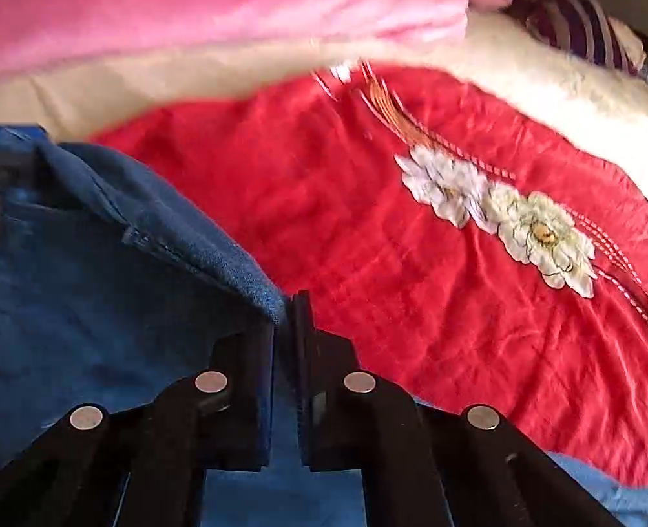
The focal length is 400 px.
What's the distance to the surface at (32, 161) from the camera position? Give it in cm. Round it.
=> Around 15 cm
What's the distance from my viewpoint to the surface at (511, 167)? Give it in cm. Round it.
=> Around 38 cm
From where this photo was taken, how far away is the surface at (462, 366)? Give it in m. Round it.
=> Around 0.22 m
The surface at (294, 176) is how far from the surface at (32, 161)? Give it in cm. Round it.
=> Around 19 cm
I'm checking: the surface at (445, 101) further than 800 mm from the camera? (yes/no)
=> No
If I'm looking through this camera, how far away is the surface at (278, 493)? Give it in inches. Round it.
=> Around 6 in
